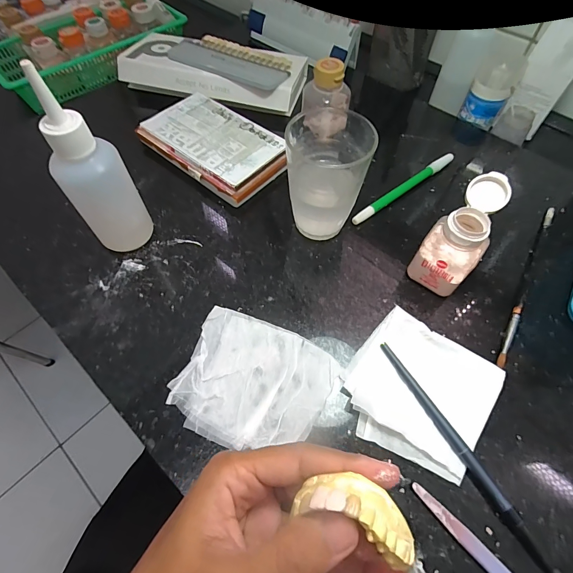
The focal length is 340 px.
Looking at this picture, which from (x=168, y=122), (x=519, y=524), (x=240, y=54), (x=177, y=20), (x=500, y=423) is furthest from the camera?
(x=177, y=20)

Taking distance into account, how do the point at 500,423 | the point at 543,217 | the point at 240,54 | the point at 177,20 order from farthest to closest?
the point at 177,20
the point at 240,54
the point at 543,217
the point at 500,423

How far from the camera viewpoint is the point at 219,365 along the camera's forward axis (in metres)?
0.252

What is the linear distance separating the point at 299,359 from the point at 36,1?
72.2cm

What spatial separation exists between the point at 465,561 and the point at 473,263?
19.4cm

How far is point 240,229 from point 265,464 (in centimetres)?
21.2

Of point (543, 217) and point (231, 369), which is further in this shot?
point (543, 217)

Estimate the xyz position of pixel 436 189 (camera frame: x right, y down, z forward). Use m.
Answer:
(0.156, -0.101, 0.350)

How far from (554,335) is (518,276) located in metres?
0.055

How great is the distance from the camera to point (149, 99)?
44.2cm

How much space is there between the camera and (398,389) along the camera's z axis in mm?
241

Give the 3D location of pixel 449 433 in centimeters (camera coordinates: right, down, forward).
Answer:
(10.8, 9.8, 22.4)

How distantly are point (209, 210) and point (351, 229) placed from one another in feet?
0.457

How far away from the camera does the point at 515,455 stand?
224 millimetres

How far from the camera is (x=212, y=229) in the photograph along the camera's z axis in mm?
319

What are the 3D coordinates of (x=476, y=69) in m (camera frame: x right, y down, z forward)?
(0.218, -0.249, 0.388)

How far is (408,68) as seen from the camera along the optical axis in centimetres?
45.2

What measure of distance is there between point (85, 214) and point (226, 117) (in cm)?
19.2

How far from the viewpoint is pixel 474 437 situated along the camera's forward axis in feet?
0.746

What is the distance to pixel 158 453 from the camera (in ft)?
0.727

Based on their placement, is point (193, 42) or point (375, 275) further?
point (193, 42)

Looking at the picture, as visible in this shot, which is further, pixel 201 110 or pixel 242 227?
pixel 201 110

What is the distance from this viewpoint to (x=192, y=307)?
0.907 feet
